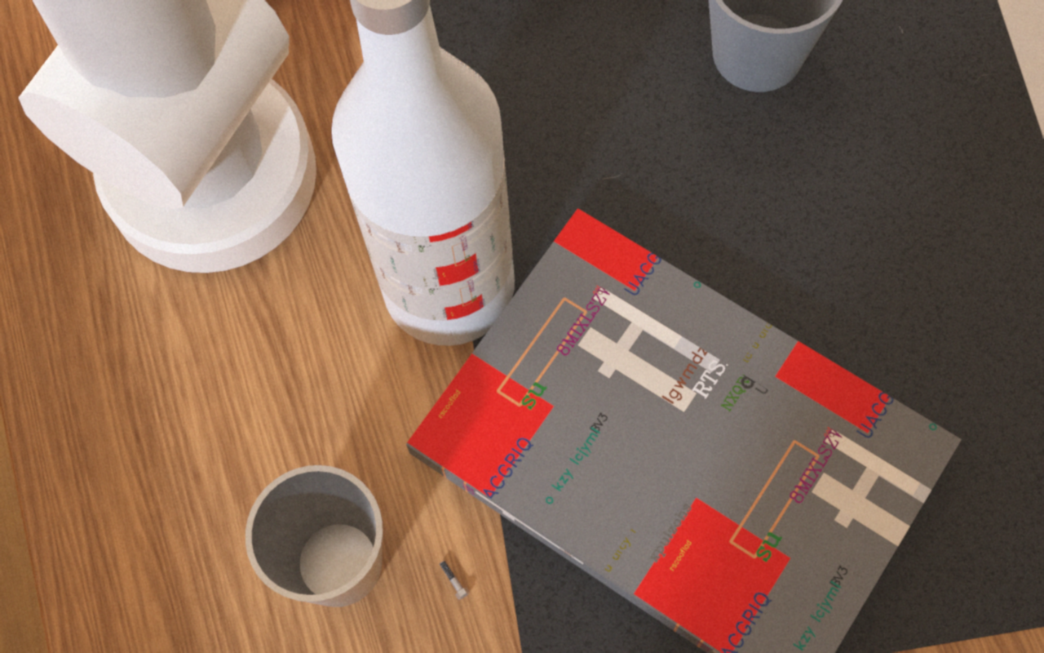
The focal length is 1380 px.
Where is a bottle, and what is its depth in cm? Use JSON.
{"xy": [426, 176], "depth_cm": 59.6}
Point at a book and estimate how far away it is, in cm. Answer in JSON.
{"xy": [683, 449], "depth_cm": 73.5}
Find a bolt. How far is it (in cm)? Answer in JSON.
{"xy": [454, 581], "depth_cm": 72.9}
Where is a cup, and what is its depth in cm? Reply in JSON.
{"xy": [316, 536], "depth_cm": 74.0}
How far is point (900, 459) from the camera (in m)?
0.730
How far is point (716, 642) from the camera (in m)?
0.699
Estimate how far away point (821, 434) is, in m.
0.736
